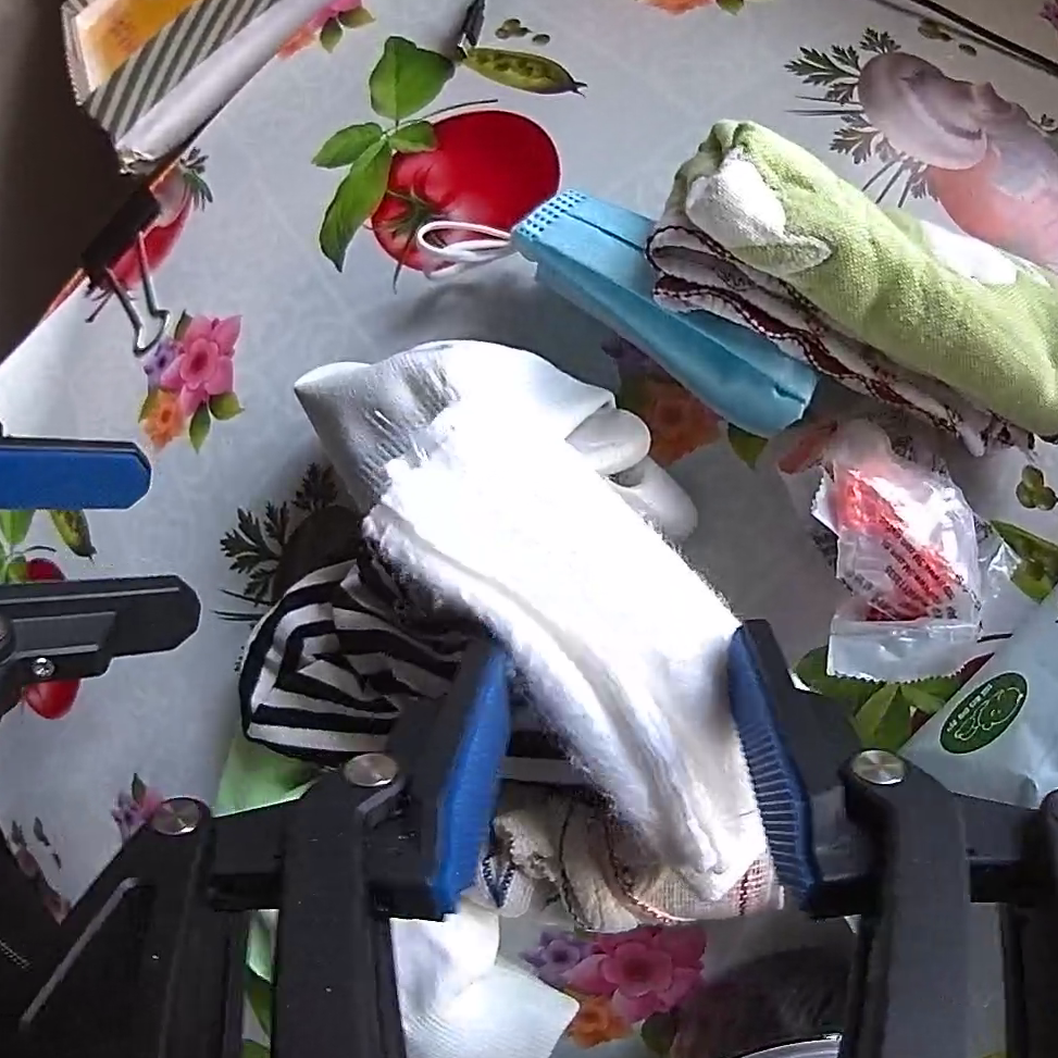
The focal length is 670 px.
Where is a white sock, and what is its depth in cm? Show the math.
Location: (614, 639)
Opposite edges: (532, 701), (683, 563)
Apparent span = sqrt((683 - 532)^2 + (701 - 563)^2) = 205 px
True span ≈ 3.8 cm
Distance from the camera = focal length * true span / apparent span = 670 * 3.8 / 205 = 12.4 cm
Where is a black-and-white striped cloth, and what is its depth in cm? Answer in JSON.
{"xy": [336, 659], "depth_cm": 14.8}
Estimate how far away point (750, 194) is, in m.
0.120
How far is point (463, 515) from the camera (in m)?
0.123
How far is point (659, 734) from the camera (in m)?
0.110
